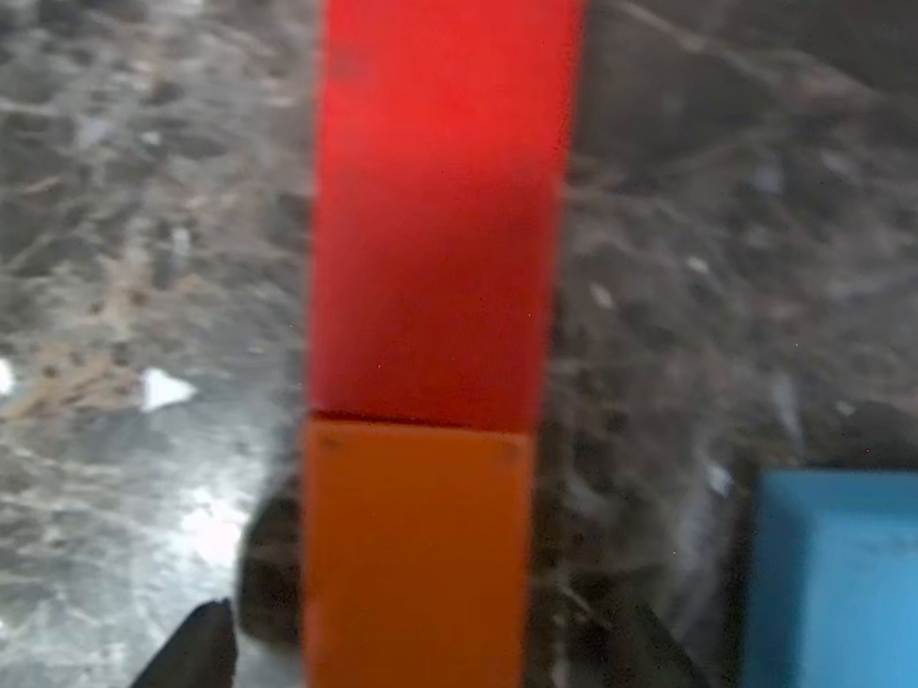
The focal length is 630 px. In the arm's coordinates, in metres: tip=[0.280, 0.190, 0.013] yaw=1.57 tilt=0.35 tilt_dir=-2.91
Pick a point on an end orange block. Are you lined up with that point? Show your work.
End orange block: pixel (413, 612)
Spot straight below the gripper: (416, 633)
Error right in the picture ≈ 0.001 m
Error up in the picture ≈ 0.010 m
Picture right, in the arm's axes = (cos(yaw), sin(yaw)) = (cos(1.57), sin(1.57)) = (0.001, 1.000)
Picture up, in the arm's axes = (-sin(yaw), cos(yaw)) = (-1.000, 0.001)
Move = error right * picture right + error up * picture up = 0.001 * (0.001, 1.000) + 0.010 * (-1.000, 0.001) = (-0.010, 0.001) m
Target = tip + move = (0.280, 0.190) + (-0.010, 0.001) = (0.270, 0.191) m
Length of the move = sqrt((-0.010)^2 + 0.001^2) = 0.010 m
Lined up (within 0.02 m)? 0.010 < 0.02, so yes
